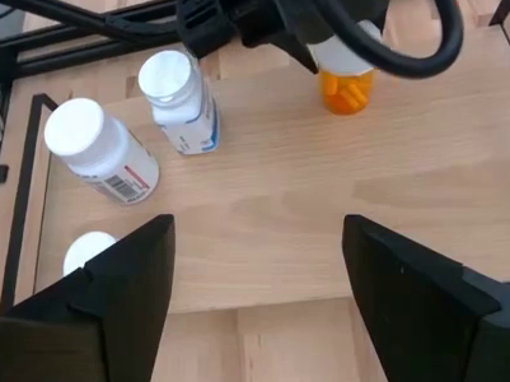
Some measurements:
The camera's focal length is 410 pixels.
To pick up the white bottle near 88,138, how wide is it across (centimetres)? Tell me briefly. 4.5 centimeters wide.
what is distance of the orange medicine bottle near 345,69 to the camera
I need it in centimetres. Tell me briefly. Somewhere near 27.6 centimeters.
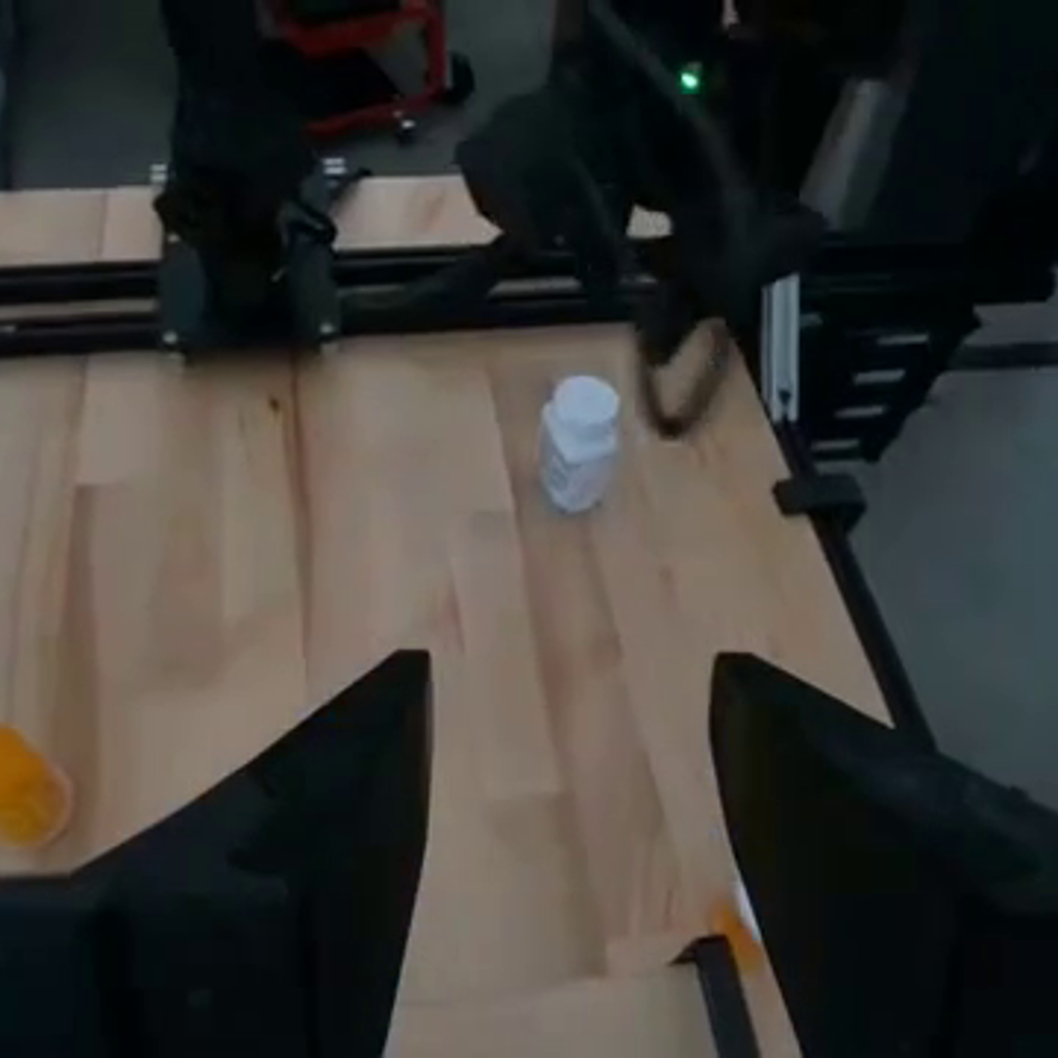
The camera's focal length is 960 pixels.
what is distance of the white bottle near 583,409 to the camera
I need it in centimetres. Tell me briefly. Somewhere near 57.0 centimeters.
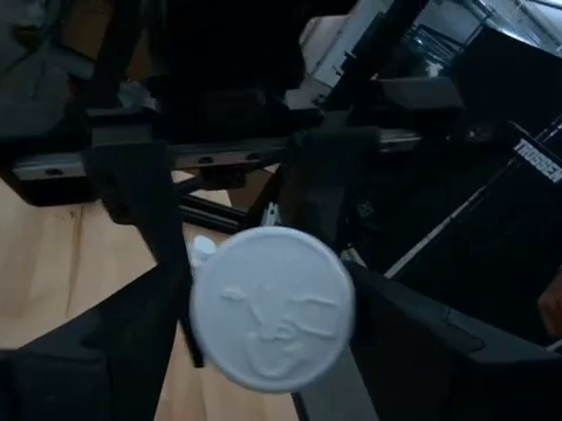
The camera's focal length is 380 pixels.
what is distance of the cap near 271,304 to the camera
I need it in centimetres. Tell me briefly. Somewhere near 9.8 centimeters.
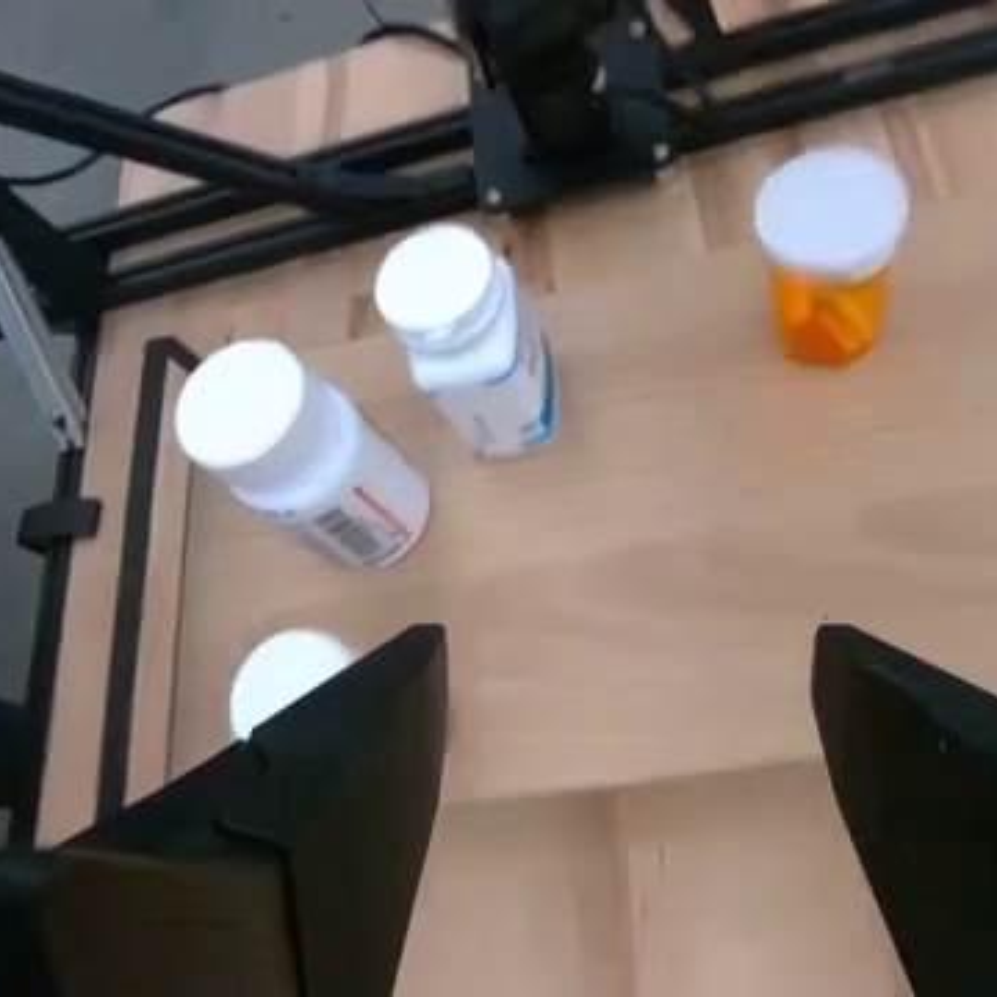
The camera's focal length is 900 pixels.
what is distance of the white bottle near 455,308 to the camera
I need it in centimetres. Tell me briefly. Somewhere near 27.3 centimeters.
